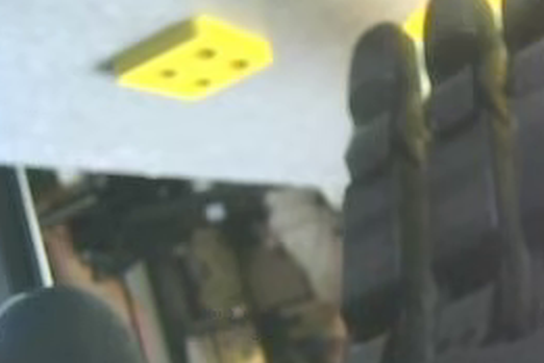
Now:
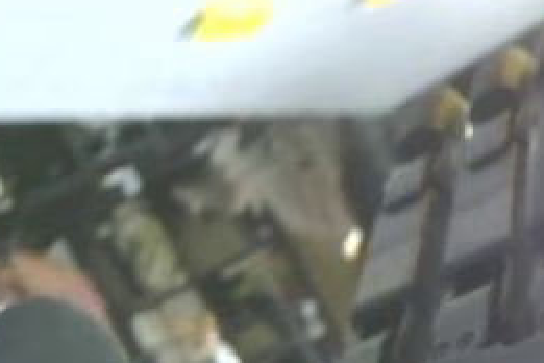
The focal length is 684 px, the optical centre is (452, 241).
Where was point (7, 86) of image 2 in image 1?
[211, 156]
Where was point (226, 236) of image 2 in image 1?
[291, 277]
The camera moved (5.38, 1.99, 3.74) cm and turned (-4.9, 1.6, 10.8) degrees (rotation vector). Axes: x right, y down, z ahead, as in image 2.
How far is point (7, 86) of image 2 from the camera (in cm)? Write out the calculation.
In image 1: (211, 156)
Lens distortion: small
Without the rotation = (211, 156) rotated by (4.9, -1.6, -10.8) degrees = (169, 145)
Disparity in x = 169 - 7 = 162 px
Pixels from centre = 169 - 452 = -283 px
Depth = (focal length × move right - pixels from centre × move ahead) / disparity = (684 × 5.38 - (-283) × 3.74) / 162 = (3679.92 - (-1058.42)) / 162 = 4738.34 / 162 = 29.2 cm
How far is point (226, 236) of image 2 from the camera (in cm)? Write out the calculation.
In image 1: (291, 277)
Lens distortion: small
Without the rotation = (291, 277) rotated by (4.9, -1.6, -10.8) degrees = (275, 250)
Disparity in x = 275 - 226 = 49 px
Pixels from centre = 275 - 452 = -177 px
Depth = (focal length × move right - pixels from centre × move ahead) / disparity = (684 × 5.38 - (-177) × 3.74) / 49 = (3679.92 - (-661.98)) / 49 = 4341.9 / 49 = 88.6 cm
